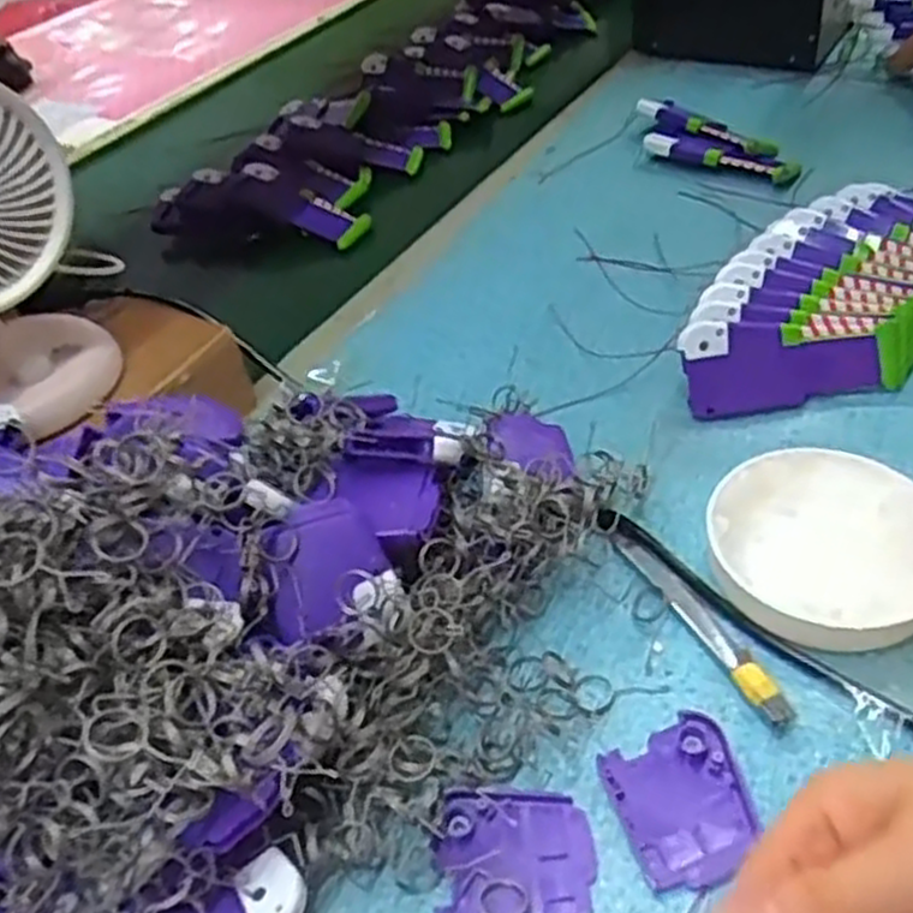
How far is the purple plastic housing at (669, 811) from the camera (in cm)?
35.2
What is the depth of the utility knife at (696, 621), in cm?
41.4
